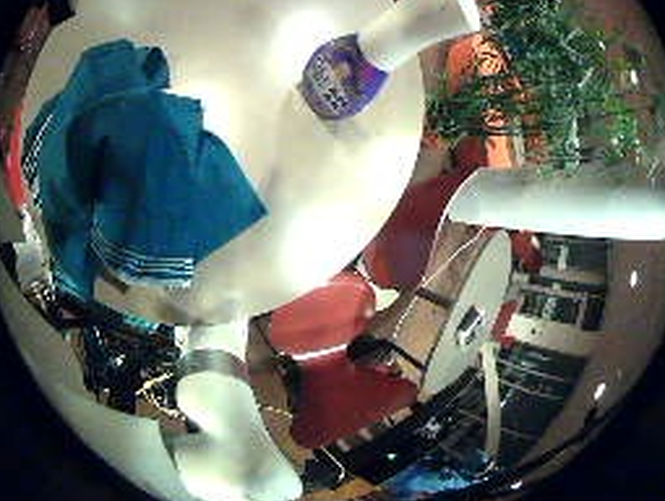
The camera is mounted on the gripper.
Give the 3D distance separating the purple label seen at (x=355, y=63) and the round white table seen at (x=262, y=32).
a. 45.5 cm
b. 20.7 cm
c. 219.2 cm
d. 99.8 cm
b.
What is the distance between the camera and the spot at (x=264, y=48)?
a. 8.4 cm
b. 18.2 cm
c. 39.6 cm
b.
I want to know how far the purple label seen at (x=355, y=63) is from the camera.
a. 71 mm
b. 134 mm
b.
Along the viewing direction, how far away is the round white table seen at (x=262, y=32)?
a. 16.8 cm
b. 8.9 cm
a.
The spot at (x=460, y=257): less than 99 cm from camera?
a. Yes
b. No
b.
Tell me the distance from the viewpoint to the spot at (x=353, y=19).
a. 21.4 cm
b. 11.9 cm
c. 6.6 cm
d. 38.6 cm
a.
